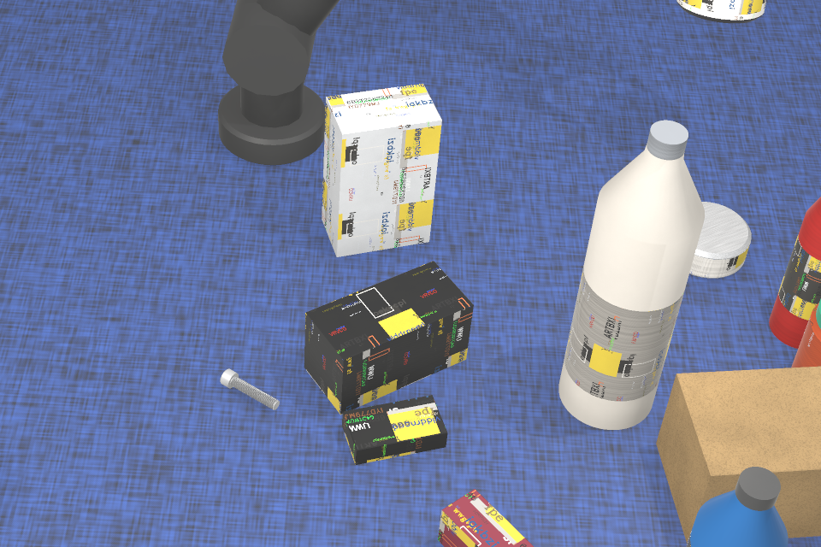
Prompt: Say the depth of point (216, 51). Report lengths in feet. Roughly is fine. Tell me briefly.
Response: 6 ft from the camera.

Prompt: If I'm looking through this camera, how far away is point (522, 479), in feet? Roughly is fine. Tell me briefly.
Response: About 4 ft.

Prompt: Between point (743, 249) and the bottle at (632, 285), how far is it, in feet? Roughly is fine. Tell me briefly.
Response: 1 ft

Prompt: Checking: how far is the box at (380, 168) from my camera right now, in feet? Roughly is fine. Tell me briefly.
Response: Close to 5 ft.

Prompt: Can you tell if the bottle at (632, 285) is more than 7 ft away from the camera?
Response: no

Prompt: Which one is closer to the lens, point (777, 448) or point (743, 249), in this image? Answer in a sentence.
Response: Point (777, 448) sits closer.

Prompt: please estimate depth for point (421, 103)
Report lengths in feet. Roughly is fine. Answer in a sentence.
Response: The camera is 5 ft from point (421, 103).

